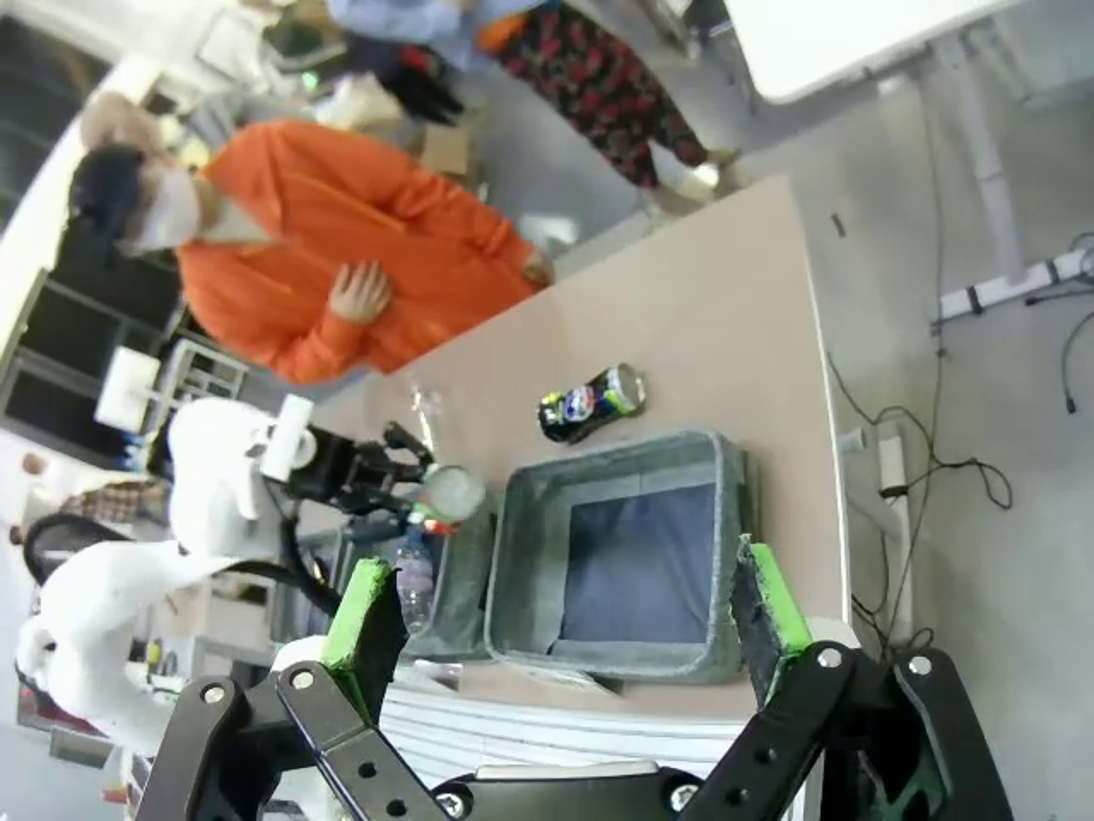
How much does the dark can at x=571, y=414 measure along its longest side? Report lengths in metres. 0.14 metres
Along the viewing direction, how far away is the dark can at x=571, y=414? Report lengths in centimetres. 75 centimetres
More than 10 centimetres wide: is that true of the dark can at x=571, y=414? no
